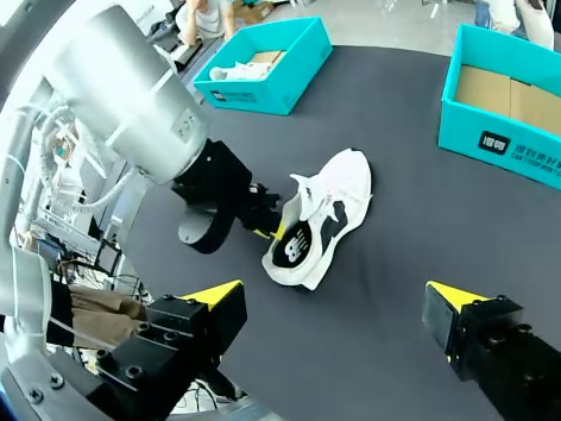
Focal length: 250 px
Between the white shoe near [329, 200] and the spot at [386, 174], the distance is fifteen centimetres.
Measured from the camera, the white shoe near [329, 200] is forty-two centimetres away.
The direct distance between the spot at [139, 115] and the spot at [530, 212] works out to sixty centimetres.
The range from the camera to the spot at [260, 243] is fifty-five centimetres.
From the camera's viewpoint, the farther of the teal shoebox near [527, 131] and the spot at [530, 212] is the spot at [530, 212].
